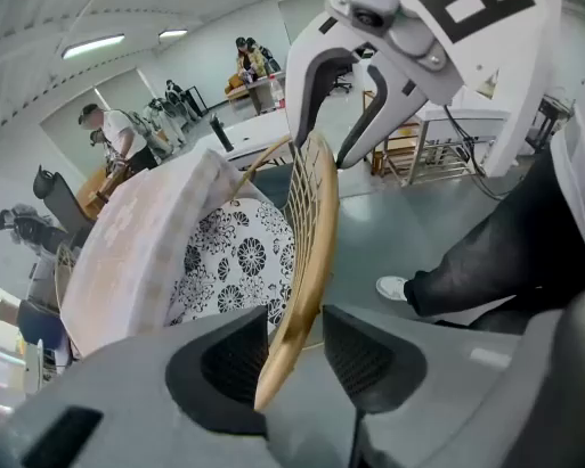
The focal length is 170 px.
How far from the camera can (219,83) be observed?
397.3 cm

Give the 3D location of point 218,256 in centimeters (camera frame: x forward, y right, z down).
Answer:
(47.8, -21.5, 6.8)

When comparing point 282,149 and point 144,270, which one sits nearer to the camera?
point 144,270

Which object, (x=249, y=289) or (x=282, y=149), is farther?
(x=282, y=149)

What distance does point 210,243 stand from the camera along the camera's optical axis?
1.651ft

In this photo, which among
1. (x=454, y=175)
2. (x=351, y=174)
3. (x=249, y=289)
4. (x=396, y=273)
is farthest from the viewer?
(x=351, y=174)

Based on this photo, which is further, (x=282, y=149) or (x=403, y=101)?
(x=282, y=149)

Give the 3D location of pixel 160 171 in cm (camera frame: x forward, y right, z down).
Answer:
(48.9, -45.9, -21.0)

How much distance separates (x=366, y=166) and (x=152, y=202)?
5.595 feet

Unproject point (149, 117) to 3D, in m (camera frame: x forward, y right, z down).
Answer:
(3.020, -3.587, -2.830)

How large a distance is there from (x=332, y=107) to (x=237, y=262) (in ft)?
10.42

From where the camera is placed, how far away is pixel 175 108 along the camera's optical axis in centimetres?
358.9

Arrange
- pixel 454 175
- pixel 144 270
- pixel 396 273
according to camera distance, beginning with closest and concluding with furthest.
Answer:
pixel 144 270 < pixel 396 273 < pixel 454 175

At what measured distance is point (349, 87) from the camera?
9.386 feet

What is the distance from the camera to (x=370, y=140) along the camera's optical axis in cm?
11.7

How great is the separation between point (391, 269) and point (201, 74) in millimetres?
6566

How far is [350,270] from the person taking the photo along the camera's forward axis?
2.790 feet

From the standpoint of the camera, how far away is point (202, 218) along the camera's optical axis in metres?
0.54

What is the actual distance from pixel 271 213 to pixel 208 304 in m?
0.29

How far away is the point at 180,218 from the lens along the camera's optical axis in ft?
1.15

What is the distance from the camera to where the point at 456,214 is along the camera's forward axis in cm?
77.4

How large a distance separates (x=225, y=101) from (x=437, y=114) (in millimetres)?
6170

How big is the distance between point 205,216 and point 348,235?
2.417 ft
